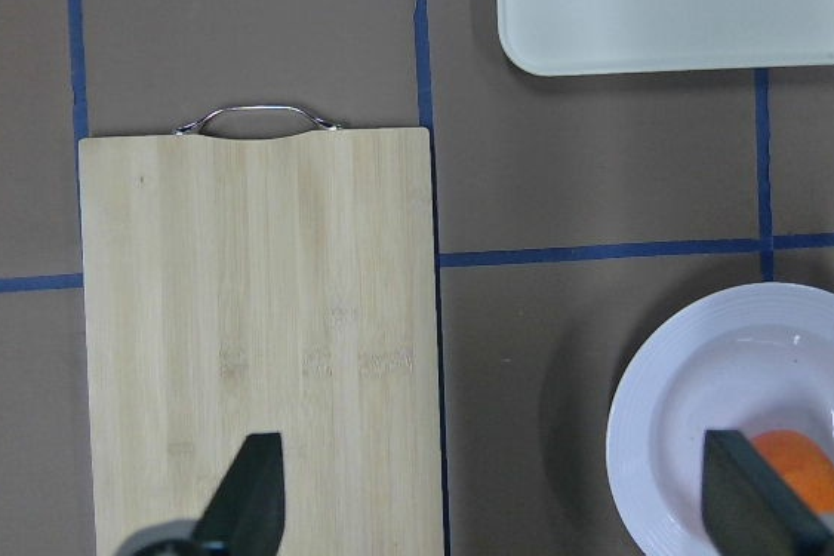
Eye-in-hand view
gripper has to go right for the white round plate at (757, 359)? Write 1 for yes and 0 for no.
1
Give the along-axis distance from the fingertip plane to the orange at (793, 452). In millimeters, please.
It's 273 millimeters.
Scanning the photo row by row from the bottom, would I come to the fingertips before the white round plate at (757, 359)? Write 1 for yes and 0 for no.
1.
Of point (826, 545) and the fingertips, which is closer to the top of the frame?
The fingertips are nearer the top of the frame than point (826, 545).
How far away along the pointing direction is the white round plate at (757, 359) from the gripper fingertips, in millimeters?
That'd be 318 millimeters.
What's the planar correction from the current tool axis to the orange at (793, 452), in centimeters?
In the gripper's frame, pointing the fingers straight at the orange at (793, 452) calls for a shift of 21.9 centimeters right and 13.6 centimeters down.
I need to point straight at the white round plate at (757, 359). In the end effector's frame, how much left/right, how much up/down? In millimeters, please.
It's 214 millimeters right and 89 millimeters down in the gripper's frame.
